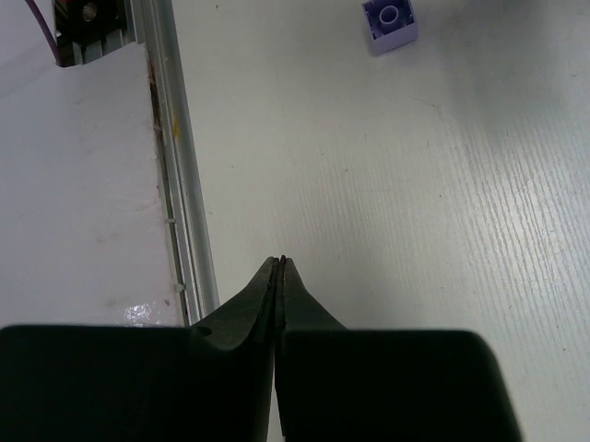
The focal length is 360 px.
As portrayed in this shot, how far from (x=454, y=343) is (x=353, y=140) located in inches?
10.27

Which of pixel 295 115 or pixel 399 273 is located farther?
pixel 295 115

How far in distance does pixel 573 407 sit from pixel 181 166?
0.35 m

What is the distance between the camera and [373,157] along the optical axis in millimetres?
274

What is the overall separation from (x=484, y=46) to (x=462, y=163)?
83 millimetres

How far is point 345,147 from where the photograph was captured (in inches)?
11.13

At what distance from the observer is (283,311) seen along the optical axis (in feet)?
0.30

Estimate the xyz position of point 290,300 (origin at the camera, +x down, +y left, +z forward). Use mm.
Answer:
(20, 1, 98)

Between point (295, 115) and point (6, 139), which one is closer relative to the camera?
point (295, 115)

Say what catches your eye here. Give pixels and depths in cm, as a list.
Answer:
- metal rail [180,183]: 34.4 cm
- purple lego [390,23]: 25.2 cm

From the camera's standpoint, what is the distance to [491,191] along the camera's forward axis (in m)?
0.24

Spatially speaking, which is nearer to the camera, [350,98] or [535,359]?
[535,359]

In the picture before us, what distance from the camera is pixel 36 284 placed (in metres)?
0.40

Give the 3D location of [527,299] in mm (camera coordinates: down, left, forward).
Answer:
(48, -152, 234)

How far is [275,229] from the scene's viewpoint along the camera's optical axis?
301 mm

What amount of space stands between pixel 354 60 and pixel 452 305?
0.20 m

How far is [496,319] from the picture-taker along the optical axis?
24.0cm

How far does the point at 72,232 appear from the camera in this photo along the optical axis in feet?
1.27
